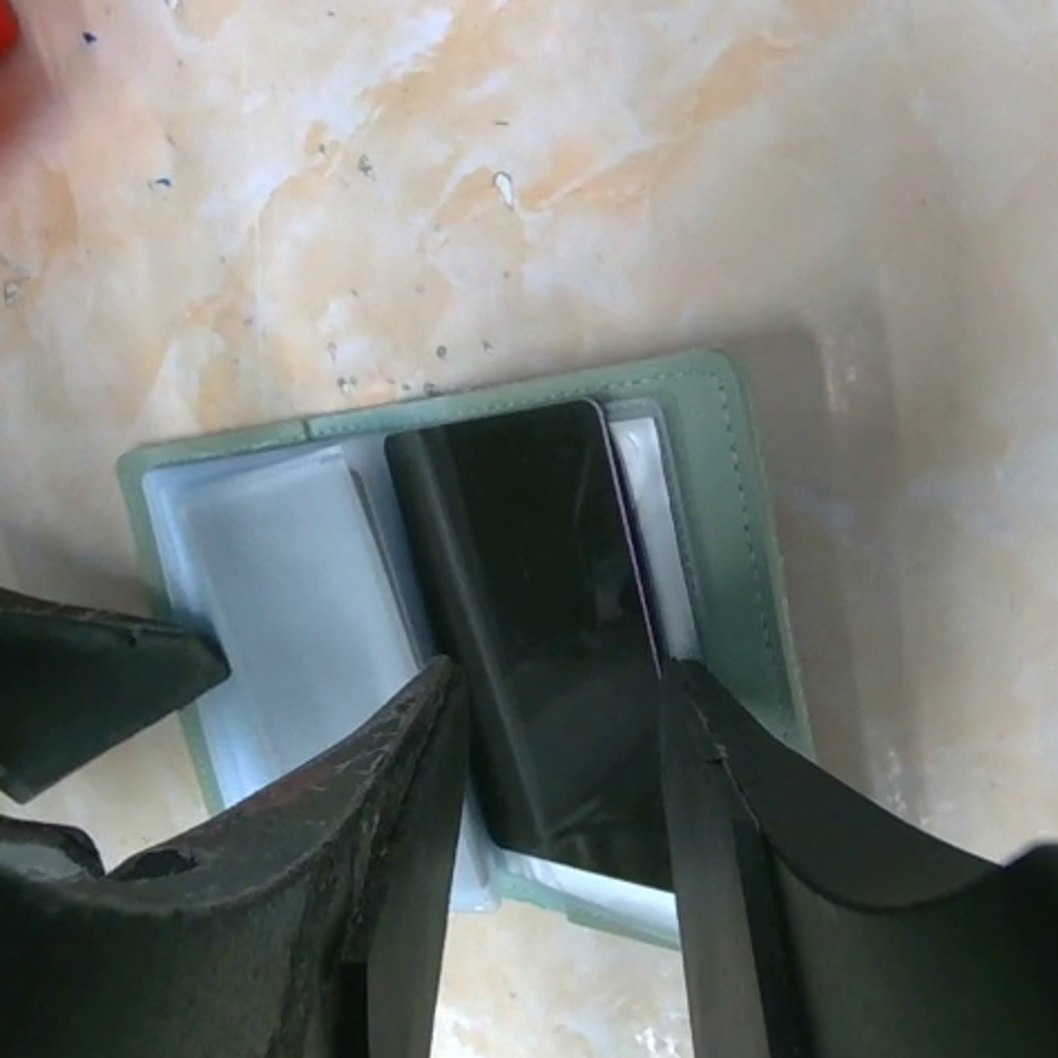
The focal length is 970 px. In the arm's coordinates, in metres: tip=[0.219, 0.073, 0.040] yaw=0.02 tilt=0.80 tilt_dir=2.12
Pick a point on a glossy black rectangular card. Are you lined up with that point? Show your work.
Glossy black rectangular card: pixel (527, 559)
Spot straight below the gripper: (611, 647)
Offset right in the image: about -0.016 m
Offset up in the image: about 0.013 m
Image right, in the arm's axes = (cos(yaw), sin(yaw)) = (cos(0.02), sin(0.02)) = (1.000, 0.020)
Image up, in the arm's axes = (-sin(yaw), cos(yaw)) = (-0.020, 1.000)
Move = offset right * image right + offset up * image up = -0.016 * (1.000, 0.020) + 0.013 * (-0.020, 1.000) = (-0.016, 0.013) m
Target = tip + move = (0.219, 0.073) + (-0.016, 0.013) = (0.203, 0.086) m
Distance to move = sqrt((-0.016)^2 + 0.013^2) = 0.021 m
Lined up (within 0.02 m)? 0.021 >= 0.02, so no
